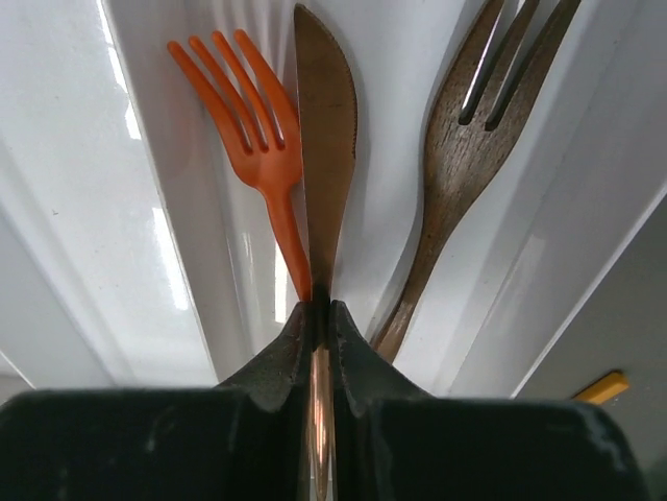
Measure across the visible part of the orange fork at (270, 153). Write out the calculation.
Actual span ≈ 2.0 cm
Edge pixels: (236, 172), (300, 138)
Span in pixels = √((300 − 236)² + (172 − 138)²) = 72 px
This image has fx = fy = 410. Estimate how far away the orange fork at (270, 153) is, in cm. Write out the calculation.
Depth = focal length × actual span ÷ span in pixels = 410 × 2.0 ÷ 72 = 11.4 cm
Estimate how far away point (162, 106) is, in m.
0.095
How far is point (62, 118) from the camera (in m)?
0.117
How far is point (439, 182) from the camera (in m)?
0.115
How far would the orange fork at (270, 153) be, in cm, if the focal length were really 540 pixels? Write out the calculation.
Depth = focal length × actual span ÷ span in pixels = 540 × 2.0 ÷ 72 = 15.0 cm
